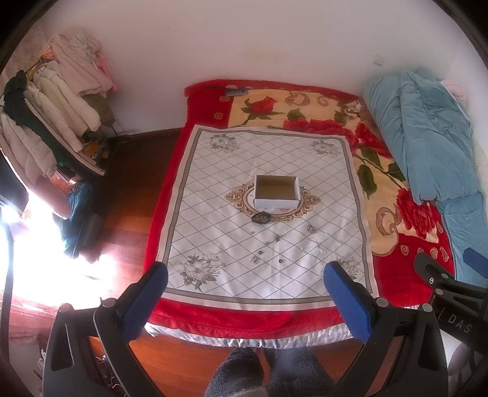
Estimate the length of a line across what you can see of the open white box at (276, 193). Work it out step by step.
Real span ≈ 14.5 cm
Opposite edges: (276, 209), (278, 175)
Apparent span = √((278 - 276)² + (209 - 175)²) = 34 px
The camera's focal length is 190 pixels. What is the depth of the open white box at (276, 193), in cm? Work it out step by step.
Depth = focal length × real span / apparent span = 190 × 14.5 / 34 = 81.0 cm
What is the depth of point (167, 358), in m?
0.831
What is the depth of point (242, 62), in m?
1.015
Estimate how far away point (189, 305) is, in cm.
57.3
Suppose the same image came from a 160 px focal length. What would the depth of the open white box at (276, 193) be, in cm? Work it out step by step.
Depth = focal length × real span / apparent span = 160 × 14.5 / 34 = 68.2 cm
